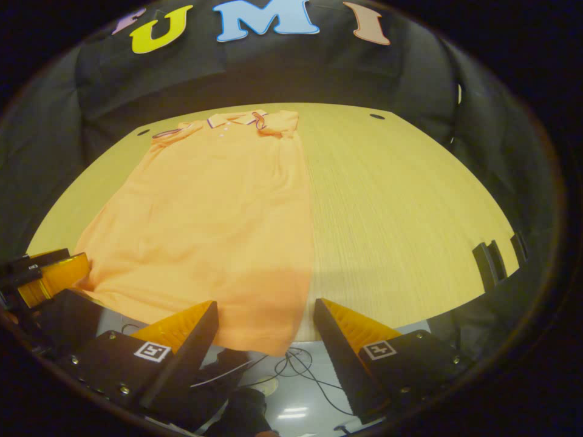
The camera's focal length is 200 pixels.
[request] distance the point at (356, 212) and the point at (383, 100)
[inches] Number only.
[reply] 27.8
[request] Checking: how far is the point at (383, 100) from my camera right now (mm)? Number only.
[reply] 575
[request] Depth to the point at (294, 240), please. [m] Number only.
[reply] 0.189
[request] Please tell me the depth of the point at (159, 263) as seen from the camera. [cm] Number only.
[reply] 15.9
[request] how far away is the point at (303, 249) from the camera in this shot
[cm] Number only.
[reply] 18.2
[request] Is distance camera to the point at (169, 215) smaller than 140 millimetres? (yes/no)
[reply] no
